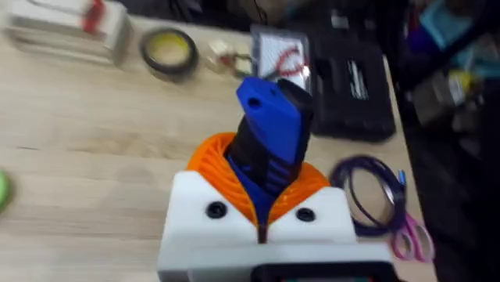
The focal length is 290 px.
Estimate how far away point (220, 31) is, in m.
0.65
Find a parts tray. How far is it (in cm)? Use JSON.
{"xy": [275, 57], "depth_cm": 61.0}
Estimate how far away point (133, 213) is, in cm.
46.9
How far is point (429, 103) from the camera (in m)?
1.68
